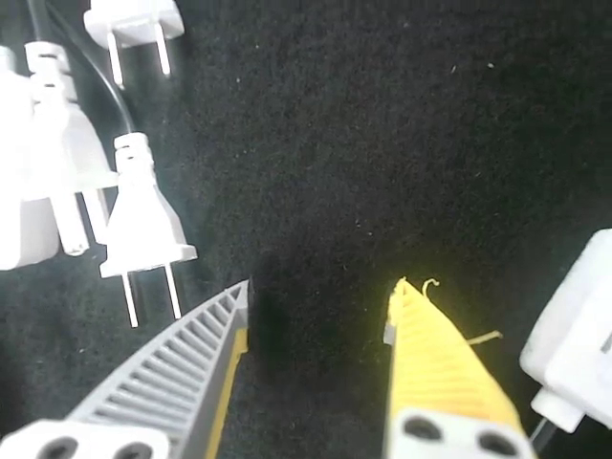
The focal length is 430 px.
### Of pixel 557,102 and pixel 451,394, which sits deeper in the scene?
Pixel 557,102, by depth.

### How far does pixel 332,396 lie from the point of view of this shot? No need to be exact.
The depth is 0.13 m.

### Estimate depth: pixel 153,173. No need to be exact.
It's roughly 0.12 m from the lens.

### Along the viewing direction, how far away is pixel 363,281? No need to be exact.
The depth is 0.13 m.

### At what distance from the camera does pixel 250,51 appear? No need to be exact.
Looks like 0.13 m.

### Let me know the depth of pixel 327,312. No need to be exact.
Approximately 0.13 m.

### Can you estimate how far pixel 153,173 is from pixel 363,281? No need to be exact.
Best guess: 0.07 m.

